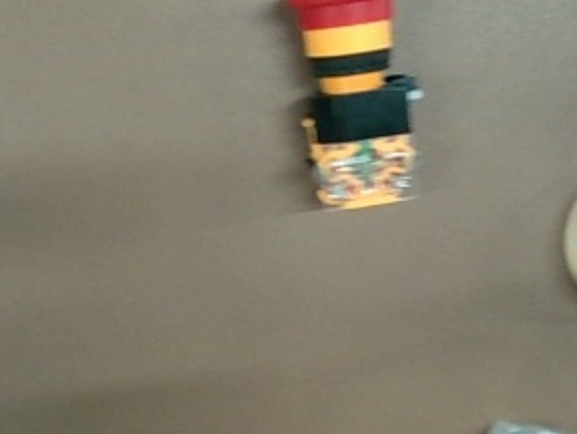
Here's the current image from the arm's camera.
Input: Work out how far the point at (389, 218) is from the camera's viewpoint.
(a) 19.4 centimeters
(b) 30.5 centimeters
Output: (b) 30.5 centimeters
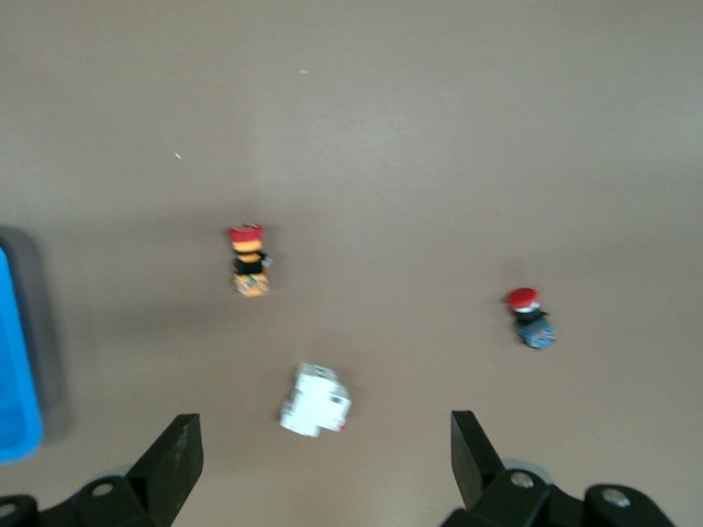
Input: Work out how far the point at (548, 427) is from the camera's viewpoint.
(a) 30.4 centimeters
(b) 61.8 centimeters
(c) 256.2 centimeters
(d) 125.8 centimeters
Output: (b) 61.8 centimeters
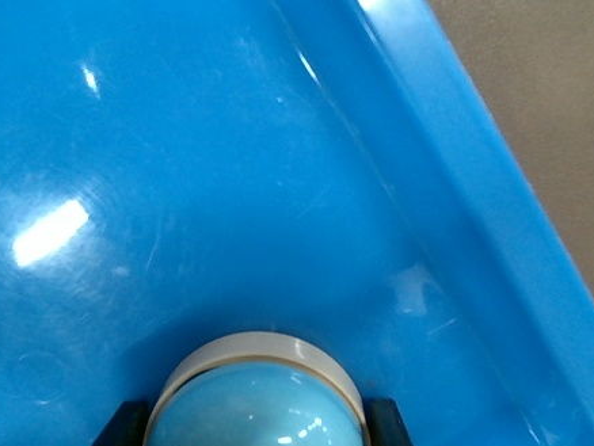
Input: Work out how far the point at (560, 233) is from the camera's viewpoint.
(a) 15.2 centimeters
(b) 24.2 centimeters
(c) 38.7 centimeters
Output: (a) 15.2 centimeters
